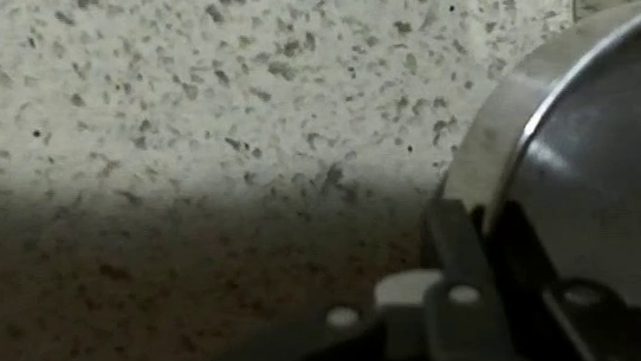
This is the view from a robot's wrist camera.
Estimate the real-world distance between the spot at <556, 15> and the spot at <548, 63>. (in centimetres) 13.0 centimetres
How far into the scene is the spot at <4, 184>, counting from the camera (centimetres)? 25.9 centimetres
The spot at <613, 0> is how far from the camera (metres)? 0.274 metres
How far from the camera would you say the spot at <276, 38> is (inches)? 10.4 inches
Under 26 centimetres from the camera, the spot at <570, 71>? yes
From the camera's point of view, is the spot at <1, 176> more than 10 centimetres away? yes
